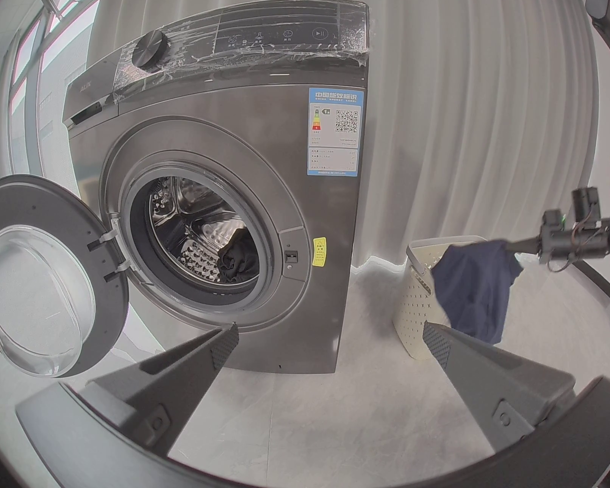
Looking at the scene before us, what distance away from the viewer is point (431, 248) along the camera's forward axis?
59.1 cm

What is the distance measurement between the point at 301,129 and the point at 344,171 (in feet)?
0.250

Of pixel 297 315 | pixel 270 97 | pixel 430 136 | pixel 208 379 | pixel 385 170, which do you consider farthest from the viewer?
pixel 385 170

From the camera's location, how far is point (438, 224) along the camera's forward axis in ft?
2.792

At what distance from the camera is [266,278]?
355 millimetres

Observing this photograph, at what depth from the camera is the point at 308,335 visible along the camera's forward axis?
0.435 metres

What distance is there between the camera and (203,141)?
23.9 centimetres

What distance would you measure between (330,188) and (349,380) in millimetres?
597

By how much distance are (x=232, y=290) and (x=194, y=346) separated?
0.416 meters

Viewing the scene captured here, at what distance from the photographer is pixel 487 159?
65.0cm

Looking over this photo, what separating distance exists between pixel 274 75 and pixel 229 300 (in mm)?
425

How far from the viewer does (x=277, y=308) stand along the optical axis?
15.72 inches

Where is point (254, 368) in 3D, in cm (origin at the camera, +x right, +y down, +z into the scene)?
(-16.1, 38.5, 55.5)

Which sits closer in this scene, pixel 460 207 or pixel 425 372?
pixel 425 372

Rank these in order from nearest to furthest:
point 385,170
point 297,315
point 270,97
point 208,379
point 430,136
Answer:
point 208,379 → point 270,97 → point 297,315 → point 430,136 → point 385,170

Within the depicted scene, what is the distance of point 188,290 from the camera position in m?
0.441

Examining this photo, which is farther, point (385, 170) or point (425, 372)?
point (385, 170)

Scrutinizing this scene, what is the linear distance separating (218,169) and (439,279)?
511mm

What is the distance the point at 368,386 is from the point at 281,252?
52.6cm

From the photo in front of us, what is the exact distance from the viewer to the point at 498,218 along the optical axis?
0.787 meters

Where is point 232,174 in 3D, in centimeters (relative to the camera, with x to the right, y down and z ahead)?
(-10.5, -9.7, 26.5)

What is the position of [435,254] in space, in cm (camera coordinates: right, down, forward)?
(46.0, 4.6, 60.8)

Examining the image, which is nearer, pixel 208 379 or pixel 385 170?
pixel 208 379
